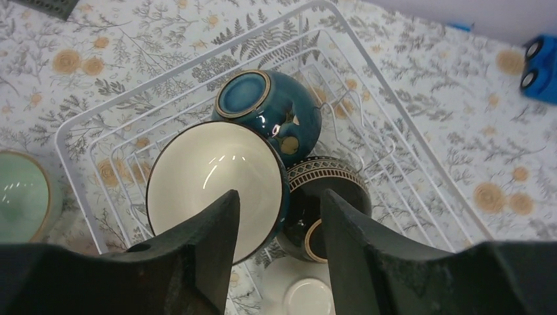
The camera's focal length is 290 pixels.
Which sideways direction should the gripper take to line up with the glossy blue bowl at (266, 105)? Left.
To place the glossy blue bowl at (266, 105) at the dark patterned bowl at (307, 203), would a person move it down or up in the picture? Down.
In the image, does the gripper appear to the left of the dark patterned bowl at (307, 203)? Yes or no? Yes.
